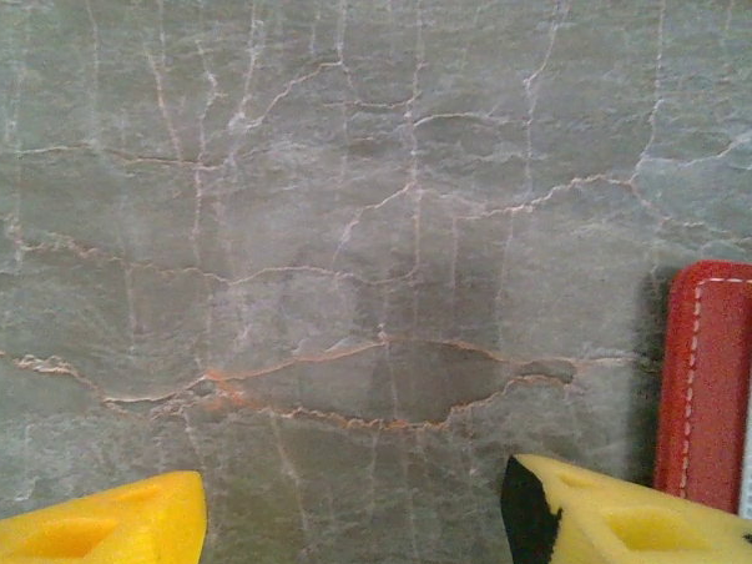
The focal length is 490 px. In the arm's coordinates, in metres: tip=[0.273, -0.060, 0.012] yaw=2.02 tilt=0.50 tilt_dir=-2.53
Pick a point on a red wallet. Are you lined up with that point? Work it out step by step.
Red wallet: pixel (708, 325)
Going straight down, the gripper lands at: (355, 473)
Error right in the picture ≈ 0.063 m
Error up in the picture ≈ 0.030 m
Picture right, in the arm's axes = (cos(yaw), sin(yaw)) = (cos(2.02), sin(2.02)) = (-0.434, 0.901)
Picture up, in the arm's axes = (-sin(yaw), cos(yaw)) = (-0.901, -0.434)
Move = error right × picture right + error up × picture up = 0.063 × (-0.434, 0.901) + 0.030 × (-0.901, -0.434) = (-0.054, 0.044) m
Target = tip + move = (0.273, -0.060) + (-0.054, 0.044) = (0.219, -0.016) m
Length of the move = √((-0.054)² + 0.044²) = 0.070 m
Lined up (within 0.02 m)? 0.070 ≥ 0.02, so no
